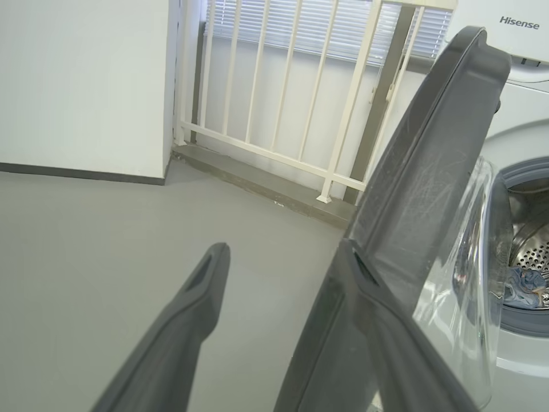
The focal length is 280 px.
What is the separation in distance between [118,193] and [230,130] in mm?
635

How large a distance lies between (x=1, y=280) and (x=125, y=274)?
318 mm

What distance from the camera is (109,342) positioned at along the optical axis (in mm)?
678

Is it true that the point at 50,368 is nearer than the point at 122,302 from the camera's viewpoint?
Yes

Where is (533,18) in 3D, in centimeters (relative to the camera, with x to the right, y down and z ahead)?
(36.8, -26.7, 34.6)

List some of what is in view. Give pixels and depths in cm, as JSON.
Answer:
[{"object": "white wall", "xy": [40, 86], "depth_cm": 119.6}]

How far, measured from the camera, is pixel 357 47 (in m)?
1.136

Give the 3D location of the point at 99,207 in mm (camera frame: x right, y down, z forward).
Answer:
(-742, 6, 1222)

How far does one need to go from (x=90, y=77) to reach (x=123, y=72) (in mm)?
141

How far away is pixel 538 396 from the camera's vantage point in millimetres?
469

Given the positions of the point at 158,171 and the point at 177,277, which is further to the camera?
the point at 158,171

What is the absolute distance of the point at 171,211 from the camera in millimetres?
1288

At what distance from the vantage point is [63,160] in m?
1.386

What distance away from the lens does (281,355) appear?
0.713 metres

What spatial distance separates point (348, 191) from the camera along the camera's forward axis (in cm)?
138.4

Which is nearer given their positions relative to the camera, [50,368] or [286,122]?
[50,368]

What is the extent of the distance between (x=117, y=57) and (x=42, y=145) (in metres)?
0.563

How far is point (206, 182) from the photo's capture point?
1644mm
